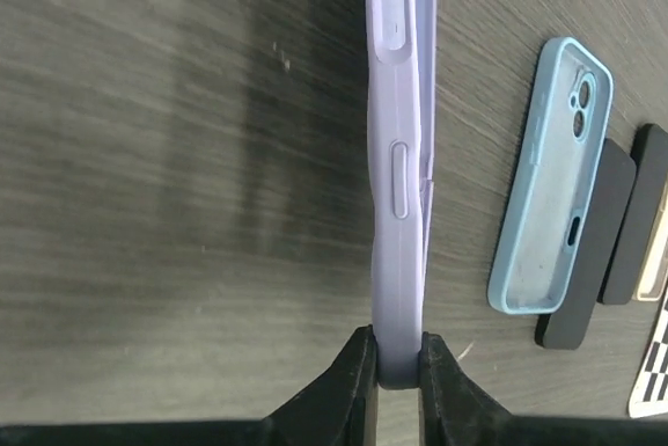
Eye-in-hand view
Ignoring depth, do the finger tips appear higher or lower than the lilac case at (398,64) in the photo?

The finger tips are lower in the photo.

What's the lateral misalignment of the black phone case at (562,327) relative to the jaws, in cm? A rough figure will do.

I'd say 12 cm right.

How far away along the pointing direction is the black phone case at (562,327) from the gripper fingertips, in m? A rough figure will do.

0.12 m.

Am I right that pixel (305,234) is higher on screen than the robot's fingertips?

Yes.

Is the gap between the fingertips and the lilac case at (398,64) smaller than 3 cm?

No.

